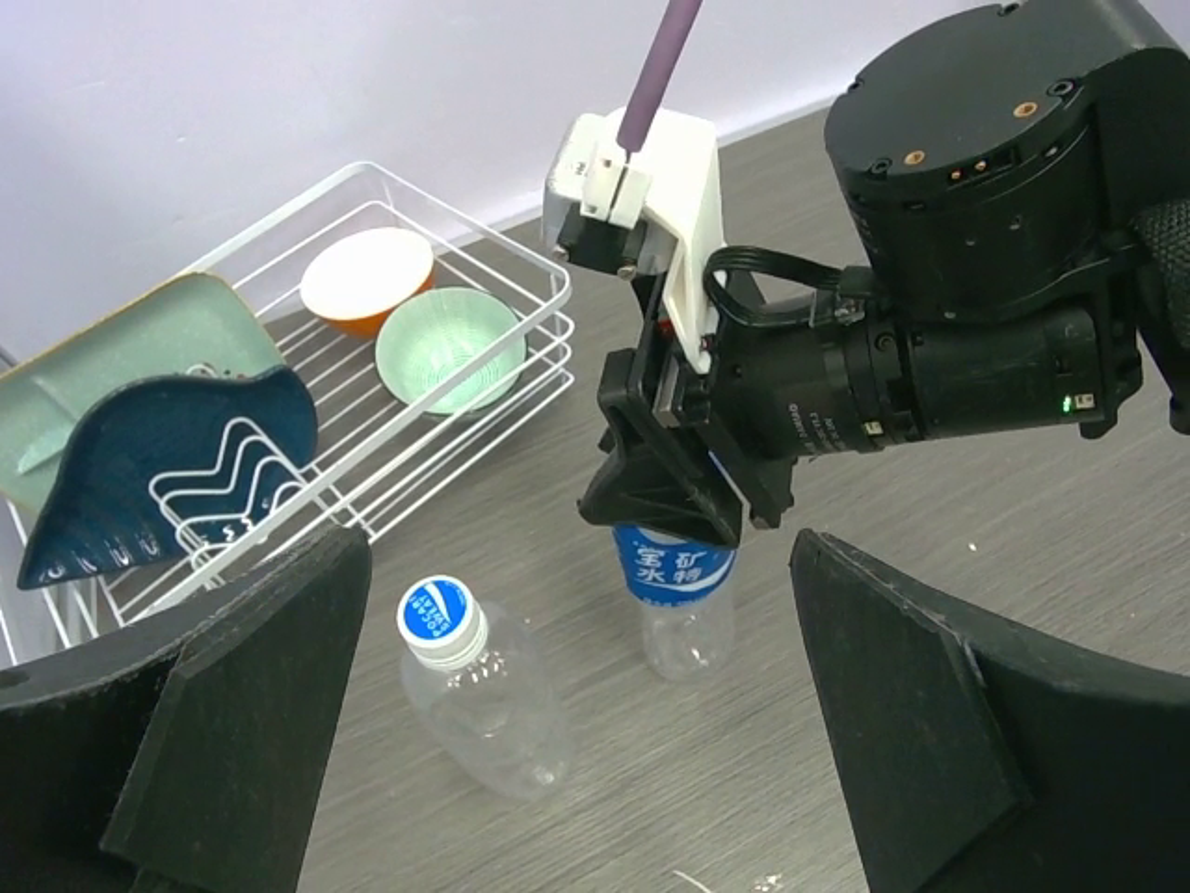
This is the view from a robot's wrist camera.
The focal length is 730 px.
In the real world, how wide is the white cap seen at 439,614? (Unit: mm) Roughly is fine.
approx. 29 mm
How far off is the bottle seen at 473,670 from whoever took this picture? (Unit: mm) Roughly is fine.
approx. 291 mm
